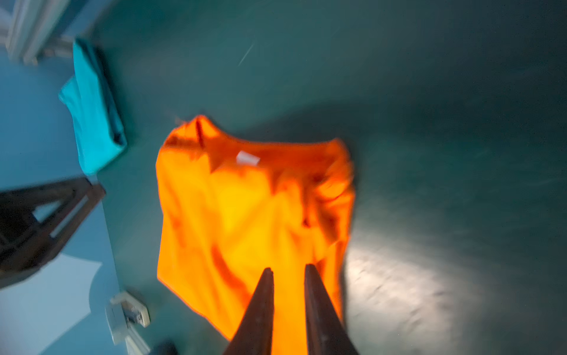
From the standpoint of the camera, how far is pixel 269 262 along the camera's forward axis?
0.161 m

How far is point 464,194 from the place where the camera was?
0.112m

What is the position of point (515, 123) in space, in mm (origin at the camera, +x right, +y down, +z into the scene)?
(113, -21, 97)

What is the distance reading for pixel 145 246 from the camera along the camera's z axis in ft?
1.322

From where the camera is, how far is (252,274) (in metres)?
0.179

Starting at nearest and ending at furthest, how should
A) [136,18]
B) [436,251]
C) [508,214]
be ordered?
[508,214] → [436,251] → [136,18]

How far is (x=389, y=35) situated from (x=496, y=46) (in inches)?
1.95

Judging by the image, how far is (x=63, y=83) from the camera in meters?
0.481

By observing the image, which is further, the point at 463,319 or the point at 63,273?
the point at 63,273

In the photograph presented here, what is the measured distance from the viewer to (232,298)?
19.2 centimetres

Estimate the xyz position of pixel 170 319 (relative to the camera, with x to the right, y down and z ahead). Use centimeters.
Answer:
(-22.2, 27.7, 39.1)

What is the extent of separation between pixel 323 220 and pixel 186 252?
0.185m

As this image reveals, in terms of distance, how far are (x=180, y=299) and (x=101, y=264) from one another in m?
0.395

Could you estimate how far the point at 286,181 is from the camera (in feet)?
0.441

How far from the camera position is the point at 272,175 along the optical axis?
0.141 m

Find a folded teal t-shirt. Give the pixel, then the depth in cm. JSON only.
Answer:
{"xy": [95, 117], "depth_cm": 37.5}

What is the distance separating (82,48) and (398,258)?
542mm

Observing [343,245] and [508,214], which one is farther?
[343,245]
